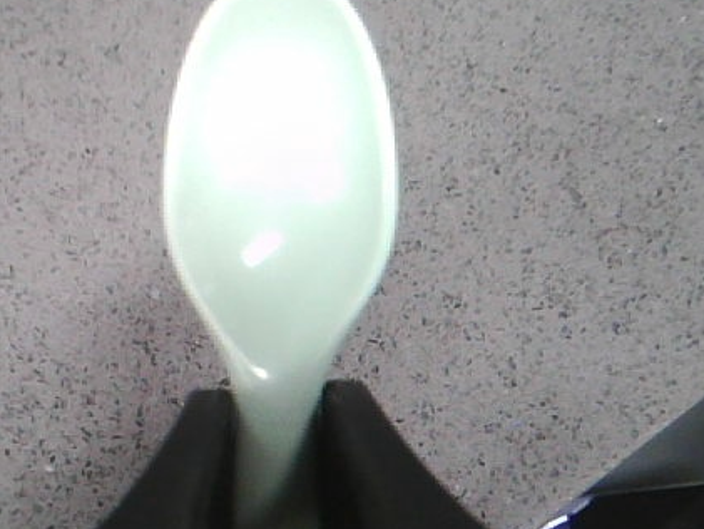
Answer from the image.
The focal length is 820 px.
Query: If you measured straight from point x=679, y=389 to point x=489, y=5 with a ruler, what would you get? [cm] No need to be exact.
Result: 17 centimetres.
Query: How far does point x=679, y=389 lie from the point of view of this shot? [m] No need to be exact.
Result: 0.31 metres.
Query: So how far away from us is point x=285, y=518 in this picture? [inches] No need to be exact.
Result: 5 inches.
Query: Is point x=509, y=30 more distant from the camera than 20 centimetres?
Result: Yes.
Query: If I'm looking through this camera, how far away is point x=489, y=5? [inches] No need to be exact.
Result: 14 inches.
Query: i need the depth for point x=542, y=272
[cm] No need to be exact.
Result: 32 centimetres.
